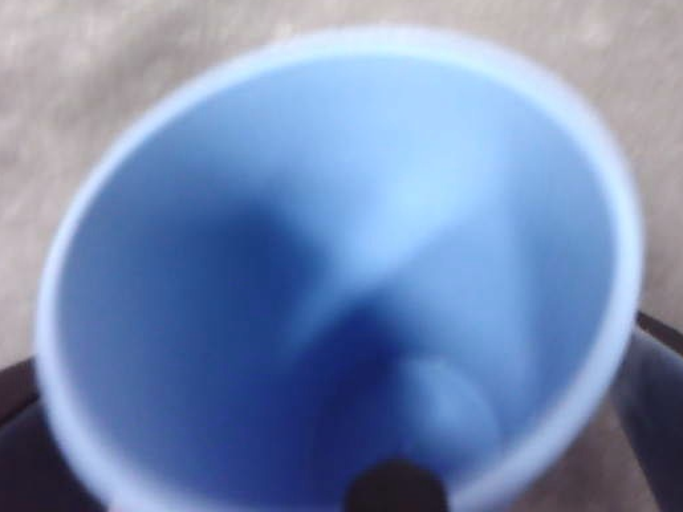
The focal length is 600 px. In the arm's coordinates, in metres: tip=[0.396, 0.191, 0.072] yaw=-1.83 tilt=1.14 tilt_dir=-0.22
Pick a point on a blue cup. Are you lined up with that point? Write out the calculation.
Blue cup: pixel (357, 254)
Where the gripper would land if it went straight down: (399, 395)
Gap right in the image ≈ -0.007 m
Gap up in the image ≈ 0.014 m
Image right, in the arm's axes = (cos(yaw), sin(yaw)) = (cos(-1.83), sin(-1.83)) = (-0.256, -0.967)
Image up, in the arm's axes = (-sin(yaw), cos(yaw)) = (0.967, -0.256)
Move = gap right · image right + gap up · image up = -0.007 · (-0.256, -0.967) + 0.014 · (0.967, -0.256) = (0.015, 0.003) m
Target = tip + move = (0.396, 0.191) + (0.015, 0.003) = (0.411, 0.194) m
Distance to move = √(0.015² + 0.003²) = 0.015 m
Lined up (within 0.02 m)? 0.015 < 0.02, so yes
